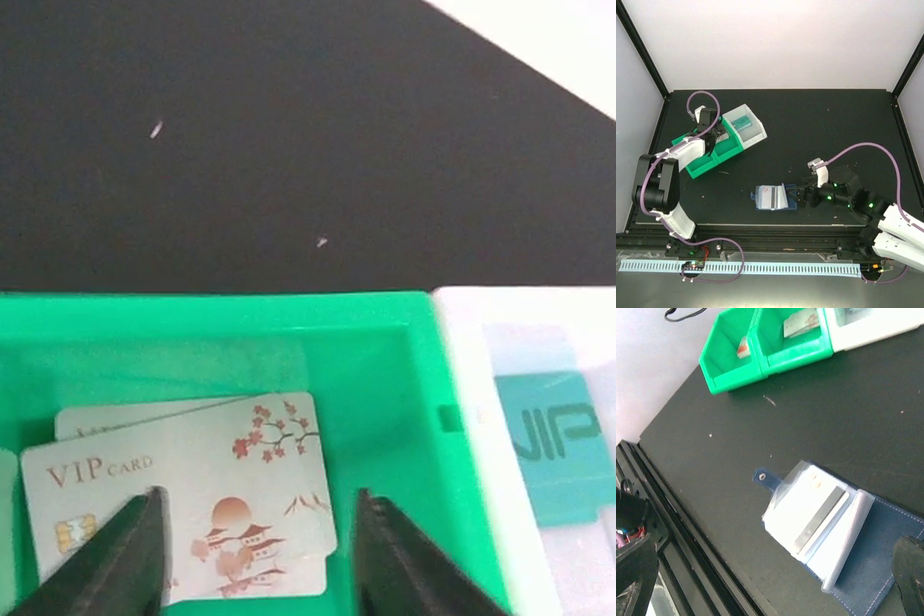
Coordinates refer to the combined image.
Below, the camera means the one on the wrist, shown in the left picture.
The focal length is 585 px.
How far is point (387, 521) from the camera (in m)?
0.08
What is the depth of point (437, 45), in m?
0.33
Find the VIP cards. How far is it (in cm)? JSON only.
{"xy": [212, 448], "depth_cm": 19.2}
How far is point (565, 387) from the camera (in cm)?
23.6
